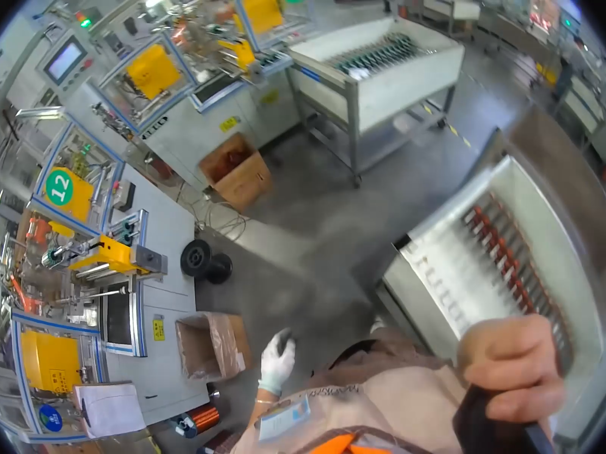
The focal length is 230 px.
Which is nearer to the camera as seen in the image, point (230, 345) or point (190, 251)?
point (230, 345)

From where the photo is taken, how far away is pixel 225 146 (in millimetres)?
1598

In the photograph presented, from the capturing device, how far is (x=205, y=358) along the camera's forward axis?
105.8 cm

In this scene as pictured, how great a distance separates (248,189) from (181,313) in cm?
95.3

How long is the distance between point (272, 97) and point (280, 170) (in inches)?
23.61

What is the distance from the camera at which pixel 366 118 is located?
108.9 cm

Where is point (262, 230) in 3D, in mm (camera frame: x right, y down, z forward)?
(-278, 24, 1585)

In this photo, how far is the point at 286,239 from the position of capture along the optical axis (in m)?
1.491

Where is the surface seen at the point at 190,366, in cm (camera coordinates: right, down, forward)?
(-60.7, 75.4, 99.2)

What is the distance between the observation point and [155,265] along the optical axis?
22.68 inches

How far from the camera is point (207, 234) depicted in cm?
170.2

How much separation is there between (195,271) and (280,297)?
53.1 centimetres

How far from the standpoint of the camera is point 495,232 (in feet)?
2.327

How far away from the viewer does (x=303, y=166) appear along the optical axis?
1.753m

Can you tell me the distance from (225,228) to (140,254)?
116.3 centimetres

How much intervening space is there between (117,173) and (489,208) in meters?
1.751

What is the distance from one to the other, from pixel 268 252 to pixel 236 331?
1.785 ft

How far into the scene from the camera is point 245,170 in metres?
1.431

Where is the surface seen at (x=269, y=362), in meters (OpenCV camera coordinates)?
(-0.068, 0.274, 0.412)
